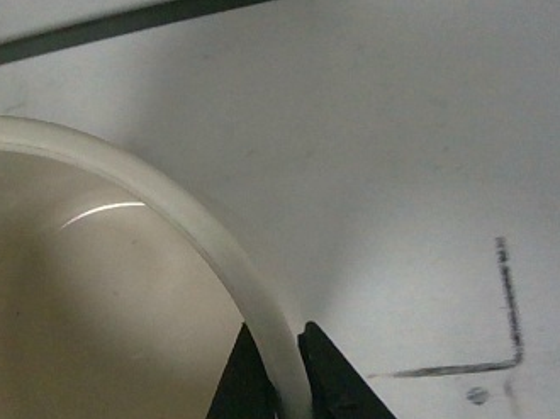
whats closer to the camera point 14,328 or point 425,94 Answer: point 14,328
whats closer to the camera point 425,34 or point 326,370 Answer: point 326,370
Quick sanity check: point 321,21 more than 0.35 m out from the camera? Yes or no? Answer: No
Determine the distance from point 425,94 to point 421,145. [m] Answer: 0.016
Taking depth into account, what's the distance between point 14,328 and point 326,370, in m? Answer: 0.098
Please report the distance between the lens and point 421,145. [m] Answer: 0.209
